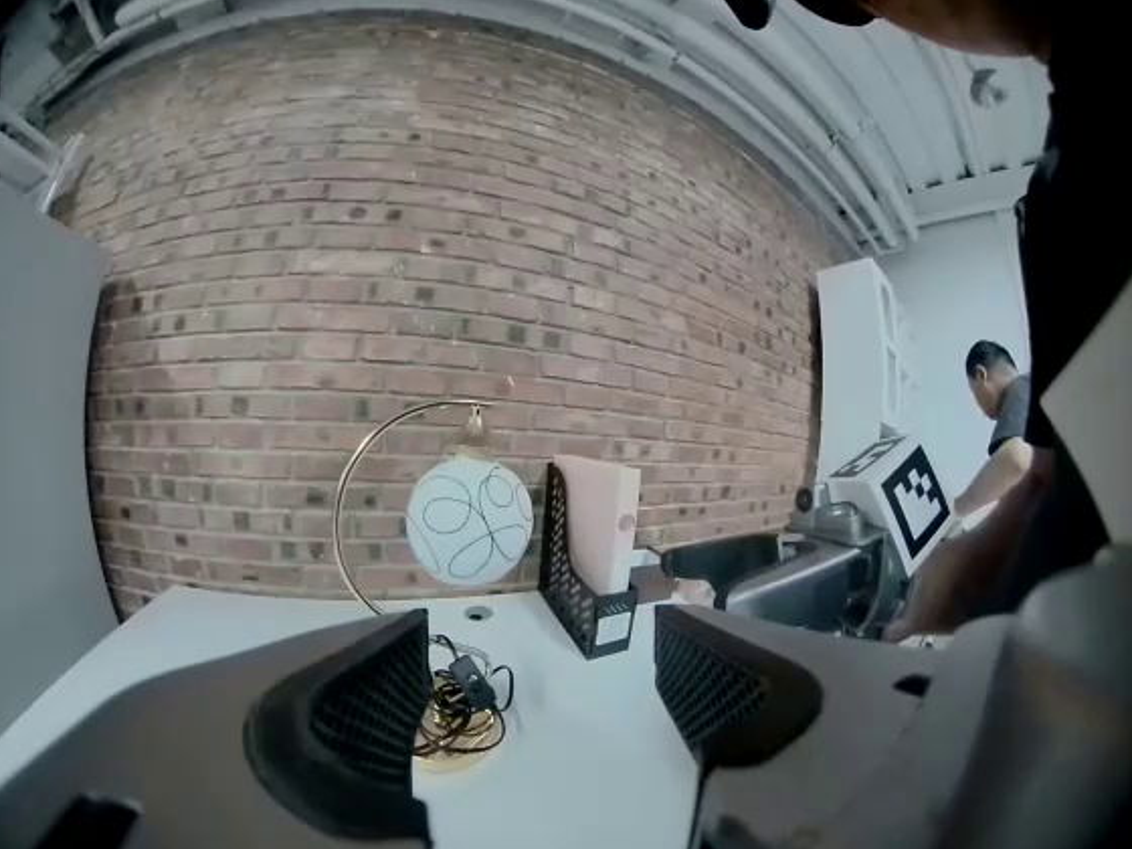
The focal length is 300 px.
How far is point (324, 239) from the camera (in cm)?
45.4
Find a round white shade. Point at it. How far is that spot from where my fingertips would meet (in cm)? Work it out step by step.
Where the fingertips would meet: at (558, 605), depth ≈ 11.0 cm
Round white shade: at (467, 510), depth ≈ 25.6 cm
Ahead = object depth − fingertip depth = 25.6 − 11.0 = 14.6 cm
Right of the fingertips ≈ -6.7 cm
Down from the fingertips ≈ -1.5 cm
Total distance = √(ahead² + right² + down²) = √(14.6² + (-6.7)² + (-1.5)²) = 16.1 cm
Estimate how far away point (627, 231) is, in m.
0.65
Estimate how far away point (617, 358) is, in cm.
69.0
